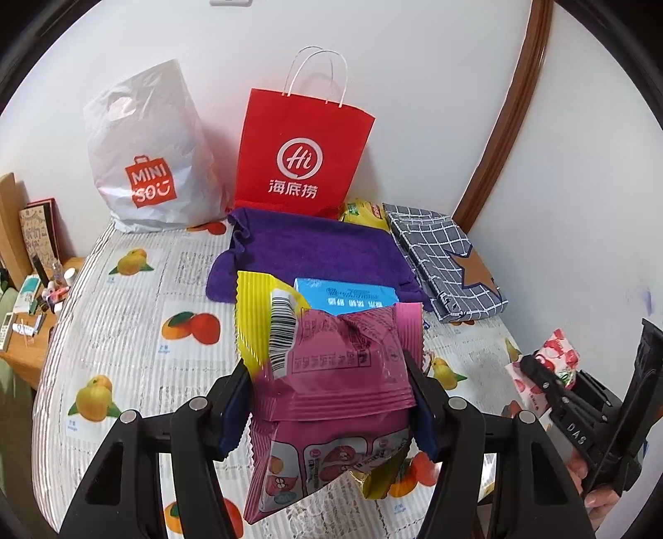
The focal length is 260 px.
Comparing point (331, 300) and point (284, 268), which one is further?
point (284, 268)

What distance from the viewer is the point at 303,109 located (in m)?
0.356

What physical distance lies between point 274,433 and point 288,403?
0.041 feet

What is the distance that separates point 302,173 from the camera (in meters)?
0.450

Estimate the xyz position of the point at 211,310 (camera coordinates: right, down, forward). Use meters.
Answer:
(-0.161, 0.031, 0.331)

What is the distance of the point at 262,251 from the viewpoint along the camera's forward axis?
0.445 m

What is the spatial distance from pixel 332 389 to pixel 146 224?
1.600 feet

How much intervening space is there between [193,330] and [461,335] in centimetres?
46.0

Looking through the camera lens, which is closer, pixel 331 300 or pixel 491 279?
pixel 331 300

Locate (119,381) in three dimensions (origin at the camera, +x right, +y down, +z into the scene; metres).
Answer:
(-0.247, 0.111, 0.213)

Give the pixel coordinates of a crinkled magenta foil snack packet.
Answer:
[340, 373]

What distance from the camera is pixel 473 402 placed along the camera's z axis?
0.330 m

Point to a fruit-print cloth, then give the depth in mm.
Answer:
[124, 315], 273 mm

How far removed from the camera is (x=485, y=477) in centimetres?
23.3

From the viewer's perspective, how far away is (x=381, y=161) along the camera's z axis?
588 mm

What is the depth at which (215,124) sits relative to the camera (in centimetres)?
42.3

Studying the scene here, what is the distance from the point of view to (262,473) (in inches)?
2.76

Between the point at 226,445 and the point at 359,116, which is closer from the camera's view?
the point at 226,445

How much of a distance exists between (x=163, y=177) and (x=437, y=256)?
604mm
